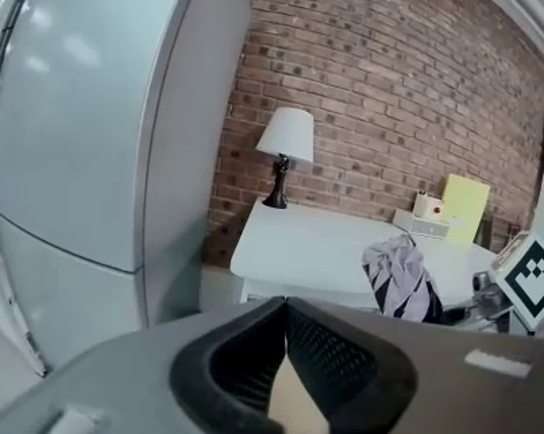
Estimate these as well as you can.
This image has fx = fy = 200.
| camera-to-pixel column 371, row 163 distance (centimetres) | 84.2 |
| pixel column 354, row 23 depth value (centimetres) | 65.9 |
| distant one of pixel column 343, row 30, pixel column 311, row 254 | pixel column 343, row 30 |
